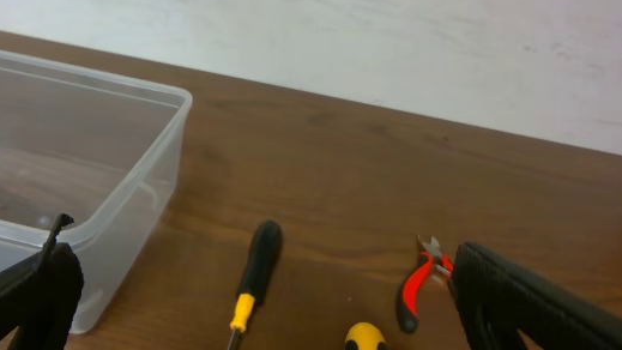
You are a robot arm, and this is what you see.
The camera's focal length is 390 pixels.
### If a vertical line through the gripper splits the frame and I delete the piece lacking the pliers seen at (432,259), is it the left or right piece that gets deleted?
Left

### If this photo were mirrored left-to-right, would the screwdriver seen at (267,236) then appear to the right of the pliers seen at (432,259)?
Yes

